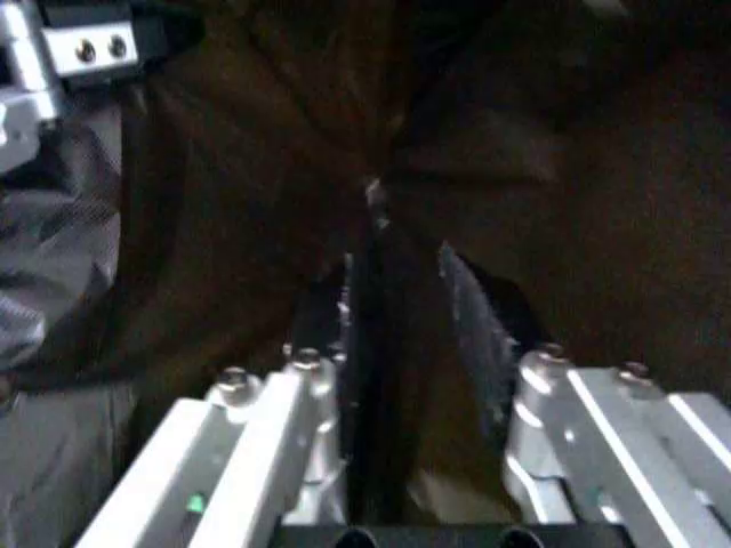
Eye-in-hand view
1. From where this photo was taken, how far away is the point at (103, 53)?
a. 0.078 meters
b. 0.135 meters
b
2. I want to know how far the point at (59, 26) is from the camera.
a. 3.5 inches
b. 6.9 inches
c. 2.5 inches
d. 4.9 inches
d
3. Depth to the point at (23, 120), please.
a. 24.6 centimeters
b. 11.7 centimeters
b
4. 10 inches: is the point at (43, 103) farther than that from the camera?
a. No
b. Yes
a
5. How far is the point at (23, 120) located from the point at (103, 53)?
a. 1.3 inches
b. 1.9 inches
a
